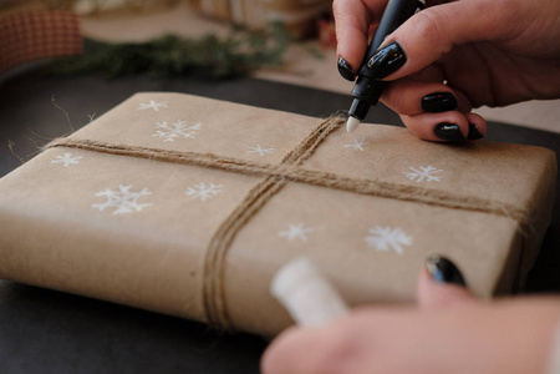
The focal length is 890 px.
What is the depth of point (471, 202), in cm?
36.0
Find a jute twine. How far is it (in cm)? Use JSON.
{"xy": [271, 187], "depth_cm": 37.6}
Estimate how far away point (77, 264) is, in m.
0.362
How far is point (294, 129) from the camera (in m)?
0.429
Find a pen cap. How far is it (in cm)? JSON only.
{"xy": [306, 293], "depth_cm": 29.1}
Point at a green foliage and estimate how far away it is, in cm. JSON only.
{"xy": [184, 56], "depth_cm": 67.4}
